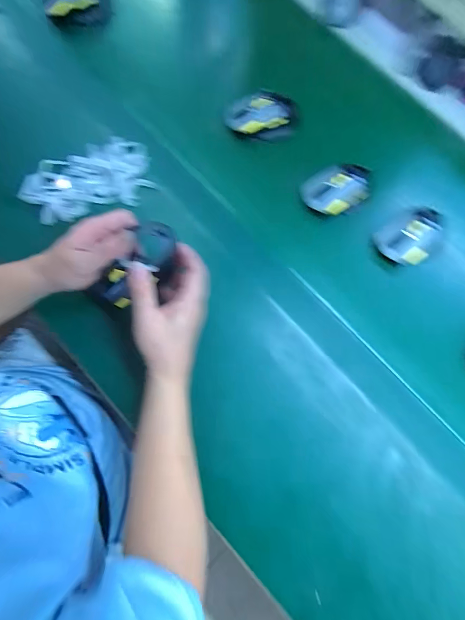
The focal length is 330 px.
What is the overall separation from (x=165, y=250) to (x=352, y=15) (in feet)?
1.93

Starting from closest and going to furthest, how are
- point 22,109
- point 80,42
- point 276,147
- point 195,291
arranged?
1. point 195,291
2. point 276,147
3. point 80,42
4. point 22,109

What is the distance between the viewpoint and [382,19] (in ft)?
1.93

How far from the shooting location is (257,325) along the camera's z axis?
453 mm

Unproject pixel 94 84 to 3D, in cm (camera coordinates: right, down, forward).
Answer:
(-26.7, -43.6, 64.0)

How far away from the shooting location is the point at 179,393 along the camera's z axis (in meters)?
0.37

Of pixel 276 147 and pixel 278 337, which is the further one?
pixel 276 147

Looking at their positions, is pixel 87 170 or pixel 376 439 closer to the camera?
pixel 376 439

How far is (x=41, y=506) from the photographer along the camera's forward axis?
262 millimetres

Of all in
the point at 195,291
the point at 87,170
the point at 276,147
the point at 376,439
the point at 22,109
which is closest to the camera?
the point at 195,291

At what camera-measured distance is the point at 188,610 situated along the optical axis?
0.27 meters

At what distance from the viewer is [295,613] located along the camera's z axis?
372 mm

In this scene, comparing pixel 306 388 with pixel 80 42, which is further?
pixel 80 42

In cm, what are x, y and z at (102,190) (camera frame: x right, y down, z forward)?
(-18.7, -17.2, 47.7)

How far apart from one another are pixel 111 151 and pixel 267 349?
370 millimetres

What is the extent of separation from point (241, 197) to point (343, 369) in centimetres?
29.9

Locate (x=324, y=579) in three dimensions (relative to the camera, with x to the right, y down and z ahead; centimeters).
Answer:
(10.6, 30.8, 37.8)

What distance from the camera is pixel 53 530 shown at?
0.25 meters

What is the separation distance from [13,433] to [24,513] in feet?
0.38

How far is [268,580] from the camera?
1.248 feet

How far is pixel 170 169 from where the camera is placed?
0.52m

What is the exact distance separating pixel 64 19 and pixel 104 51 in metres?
0.07

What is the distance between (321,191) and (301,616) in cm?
53.6
